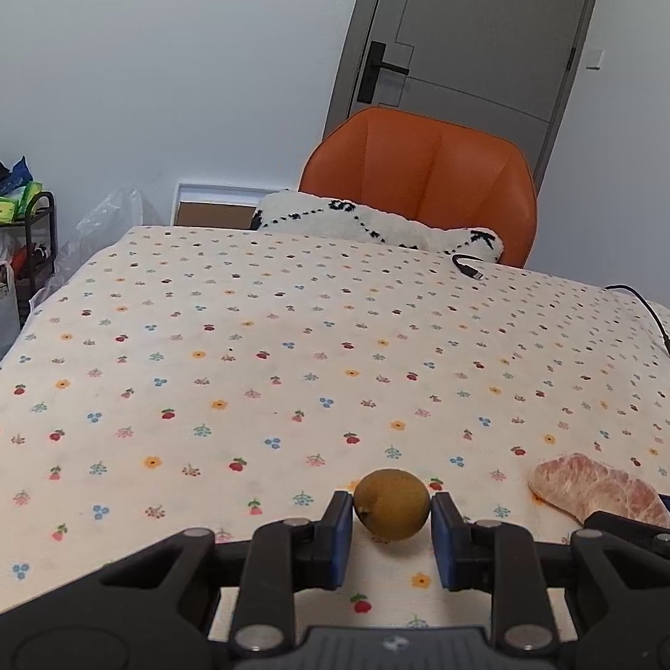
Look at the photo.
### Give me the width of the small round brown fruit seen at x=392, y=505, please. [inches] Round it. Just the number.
1

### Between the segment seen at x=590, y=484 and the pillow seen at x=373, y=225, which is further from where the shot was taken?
pillow

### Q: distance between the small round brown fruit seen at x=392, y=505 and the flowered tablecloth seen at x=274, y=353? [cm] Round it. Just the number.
15

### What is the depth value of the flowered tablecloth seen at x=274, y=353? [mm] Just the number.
265

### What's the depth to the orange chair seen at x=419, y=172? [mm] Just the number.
889

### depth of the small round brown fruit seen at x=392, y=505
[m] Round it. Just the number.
0.15

